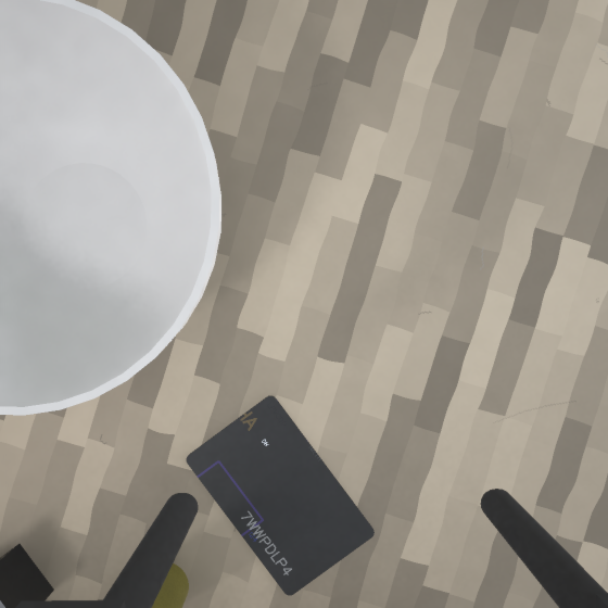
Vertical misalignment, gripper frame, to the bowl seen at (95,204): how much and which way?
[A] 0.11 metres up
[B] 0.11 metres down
A
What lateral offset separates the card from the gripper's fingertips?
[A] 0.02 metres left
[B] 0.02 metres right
A
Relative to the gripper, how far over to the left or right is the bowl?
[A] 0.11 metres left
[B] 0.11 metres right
A
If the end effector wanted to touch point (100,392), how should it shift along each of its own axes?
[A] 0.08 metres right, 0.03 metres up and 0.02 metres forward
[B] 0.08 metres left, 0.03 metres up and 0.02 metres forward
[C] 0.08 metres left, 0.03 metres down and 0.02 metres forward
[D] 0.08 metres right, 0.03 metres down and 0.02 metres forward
B
